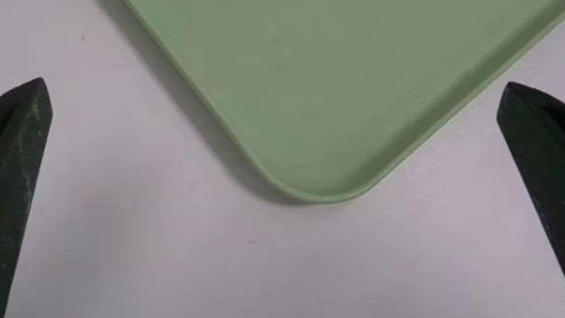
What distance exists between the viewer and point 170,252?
0.760 ft

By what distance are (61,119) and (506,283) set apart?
19.6 centimetres

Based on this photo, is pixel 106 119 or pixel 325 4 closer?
pixel 106 119

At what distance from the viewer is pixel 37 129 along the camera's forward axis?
0.111 m

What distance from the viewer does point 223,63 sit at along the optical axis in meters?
0.244

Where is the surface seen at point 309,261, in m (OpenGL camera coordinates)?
(0.010, -0.040, -0.246)

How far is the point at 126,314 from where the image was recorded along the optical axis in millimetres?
225

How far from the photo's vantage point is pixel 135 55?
23.7 centimetres

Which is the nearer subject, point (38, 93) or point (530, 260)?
point (38, 93)

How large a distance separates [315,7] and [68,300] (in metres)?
0.154

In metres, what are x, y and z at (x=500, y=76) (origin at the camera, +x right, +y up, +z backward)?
(0.098, 0.037, -0.279)

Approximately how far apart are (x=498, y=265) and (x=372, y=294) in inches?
2.28

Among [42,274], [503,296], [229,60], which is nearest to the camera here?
[42,274]

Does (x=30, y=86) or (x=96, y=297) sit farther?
(x=96, y=297)

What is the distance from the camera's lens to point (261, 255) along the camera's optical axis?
0.790 ft

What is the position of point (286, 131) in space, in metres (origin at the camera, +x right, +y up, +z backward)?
(0.001, 0.011, -0.248)

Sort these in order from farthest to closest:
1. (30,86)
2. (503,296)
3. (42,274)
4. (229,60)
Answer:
(503,296) > (229,60) > (42,274) > (30,86)

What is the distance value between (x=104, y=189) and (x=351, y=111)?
0.106 metres

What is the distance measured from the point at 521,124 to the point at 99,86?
0.539ft

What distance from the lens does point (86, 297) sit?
0.222 m

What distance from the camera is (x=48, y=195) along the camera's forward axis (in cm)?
22.2

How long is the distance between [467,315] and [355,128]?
0.295ft

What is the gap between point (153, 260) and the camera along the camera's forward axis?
0.230 metres
